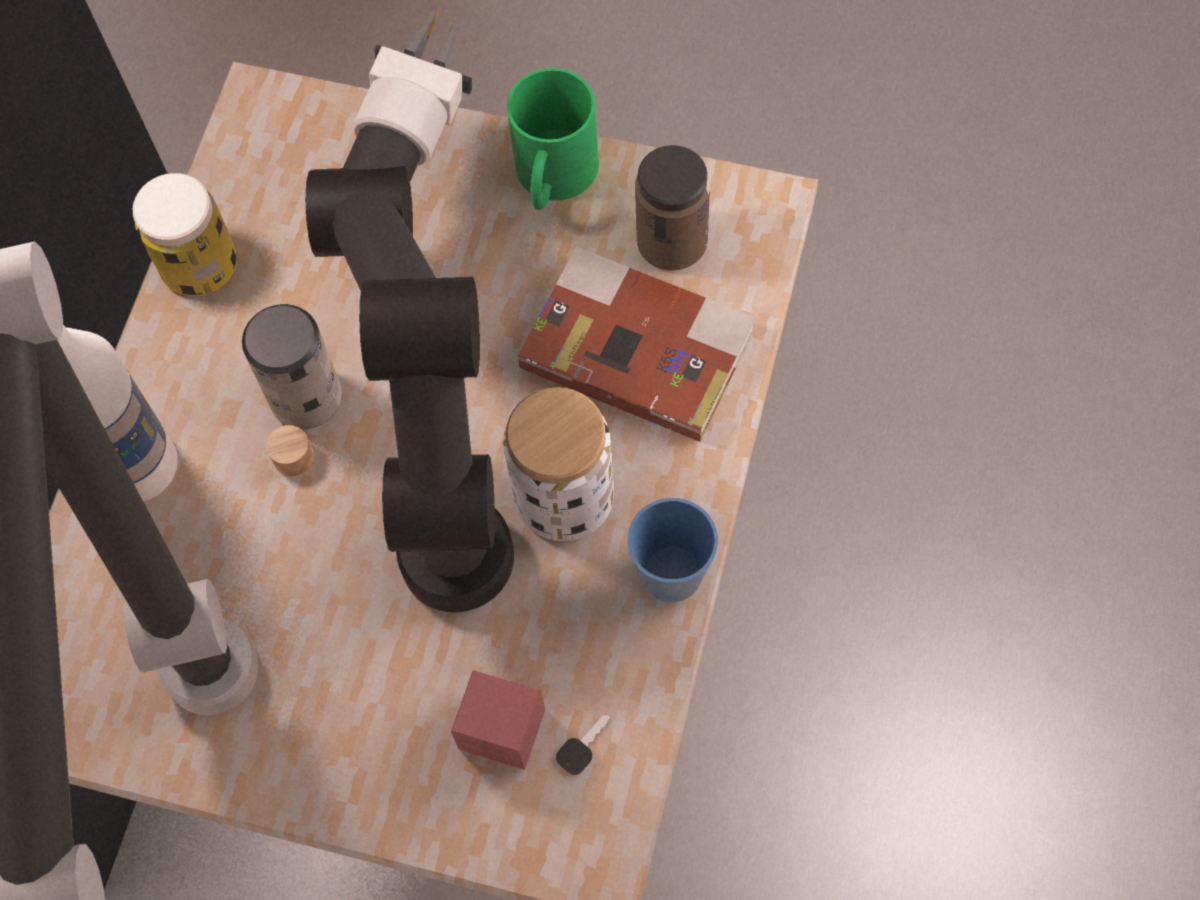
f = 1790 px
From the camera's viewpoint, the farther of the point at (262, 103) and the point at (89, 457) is the point at (262, 103).
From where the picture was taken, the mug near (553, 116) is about 1.70 m away.
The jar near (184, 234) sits 1.57 m from the camera.
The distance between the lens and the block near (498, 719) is 1.43 m.
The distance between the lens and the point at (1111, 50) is 2.84 m.
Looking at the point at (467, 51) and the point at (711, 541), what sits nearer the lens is the point at (711, 541).
